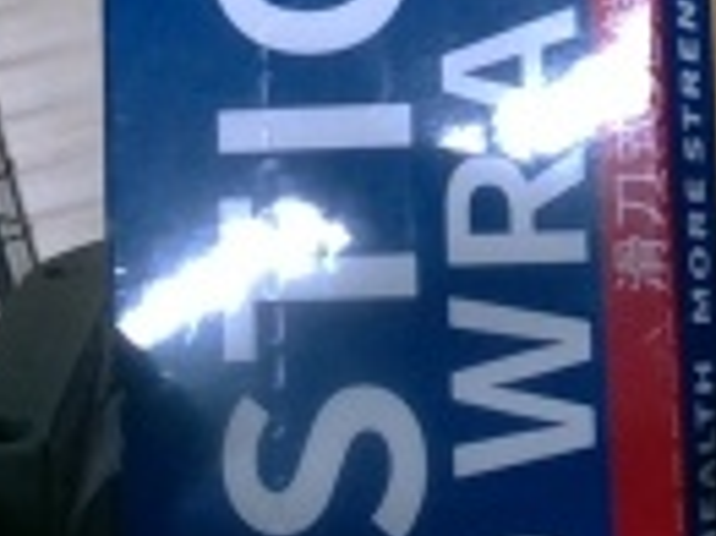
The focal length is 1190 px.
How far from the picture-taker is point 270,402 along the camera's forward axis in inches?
3.03

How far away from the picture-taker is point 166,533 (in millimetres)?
77

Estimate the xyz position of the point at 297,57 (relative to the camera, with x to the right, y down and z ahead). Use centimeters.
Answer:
(-0.4, -1.4, 7.8)

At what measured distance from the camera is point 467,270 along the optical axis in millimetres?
78

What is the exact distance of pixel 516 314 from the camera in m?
0.078

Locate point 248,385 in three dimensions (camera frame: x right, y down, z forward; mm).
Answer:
(-7, 8, 77)

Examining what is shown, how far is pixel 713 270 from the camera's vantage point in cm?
8.0

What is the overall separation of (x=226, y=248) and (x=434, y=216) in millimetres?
14

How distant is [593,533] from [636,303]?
0.049 ft

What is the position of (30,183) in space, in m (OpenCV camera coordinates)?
(-0.079, -0.021, 0.284)

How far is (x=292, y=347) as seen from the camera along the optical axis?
7.7 cm

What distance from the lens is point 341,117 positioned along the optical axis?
0.078 metres

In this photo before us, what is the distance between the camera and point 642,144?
0.079 metres

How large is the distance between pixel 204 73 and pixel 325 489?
28 millimetres

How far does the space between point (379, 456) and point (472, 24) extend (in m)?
0.029

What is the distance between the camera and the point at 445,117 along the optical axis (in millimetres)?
78
